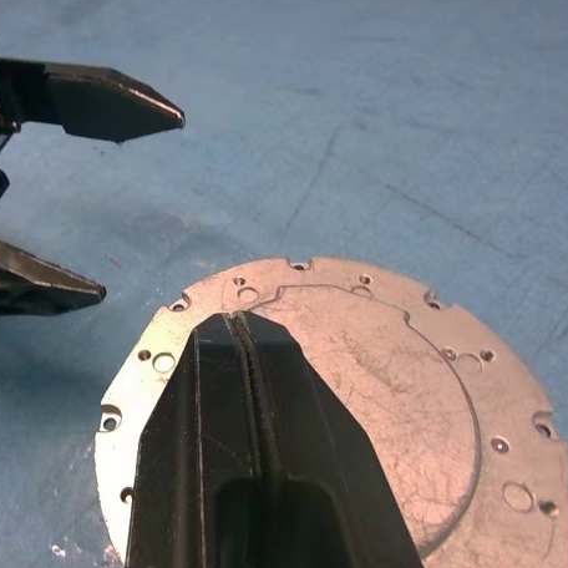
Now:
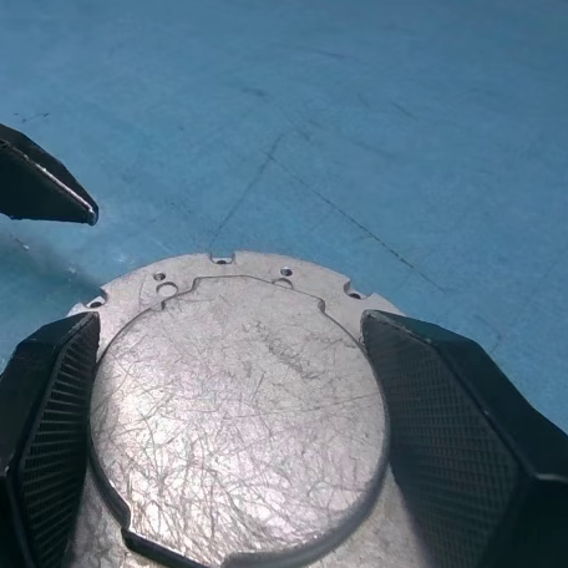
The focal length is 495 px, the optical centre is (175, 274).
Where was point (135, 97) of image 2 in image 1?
[196, 115]
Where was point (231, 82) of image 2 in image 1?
[283, 85]
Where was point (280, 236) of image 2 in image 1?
[346, 225]
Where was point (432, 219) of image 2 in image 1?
[497, 189]
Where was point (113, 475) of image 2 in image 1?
hidden
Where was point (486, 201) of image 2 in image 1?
[554, 162]
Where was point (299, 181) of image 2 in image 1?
[359, 170]
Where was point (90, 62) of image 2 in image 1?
hidden
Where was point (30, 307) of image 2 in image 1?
[130, 315]
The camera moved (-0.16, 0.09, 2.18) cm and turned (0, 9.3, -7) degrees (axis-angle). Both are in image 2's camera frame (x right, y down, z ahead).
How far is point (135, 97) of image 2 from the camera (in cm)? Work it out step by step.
In image 1: (196, 115)
Lens distortion: small
With the camera's turn undone = (196, 115) rotated by (0, -9.3, 7) degrees = (135, 113)
Disparity in y = 113 - 97 = 16 px
Pixels from centre = 113 - 274 = -161 px
Depth = (focal length · move down - pixels from centre · move ahead) / disparity = (495 · 0.09 - (-161) · 2.18) / 16 = (44.55 - (-350.98)) / 16 = 395.53 / 16 = 24.7 cm
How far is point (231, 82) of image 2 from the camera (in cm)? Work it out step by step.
In image 1: (283, 85)
Lens distortion: small
With the camera's turn undone = (283, 85) rotated by (0, -9.3, 7) degrees = (223, 99)
Disparity in y = 99 - 82 = 17 px
Pixels from centre = 99 - 274 = -175 px
Depth = (focal length · move down - pixels from centre · move ahead) / disparity = (495 · 0.09 - (-175) · 2.18) / 17 = (44.55 - (-381.5)) / 17 = 426.05 / 17 = 25.1 cm
